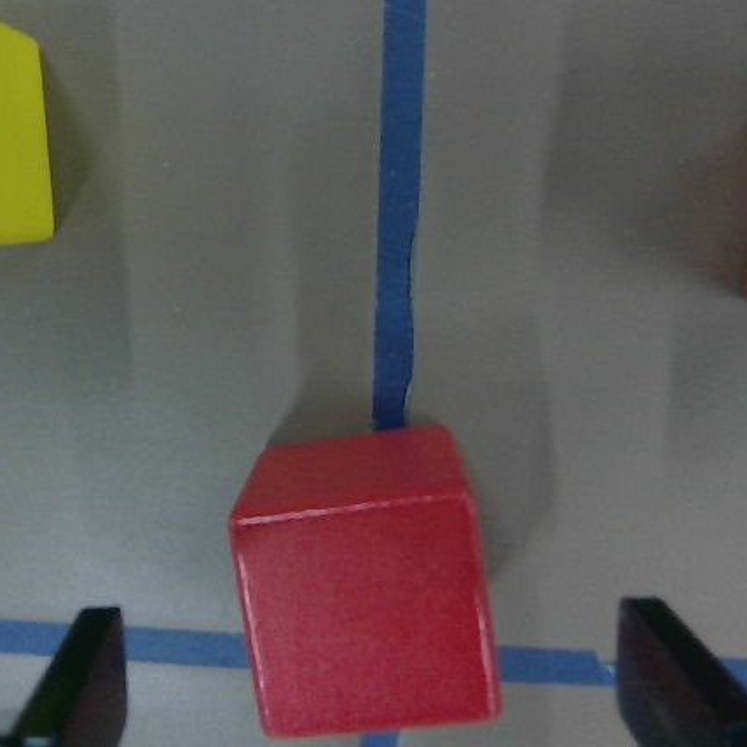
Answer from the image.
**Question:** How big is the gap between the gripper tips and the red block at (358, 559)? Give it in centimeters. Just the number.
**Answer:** 1.2

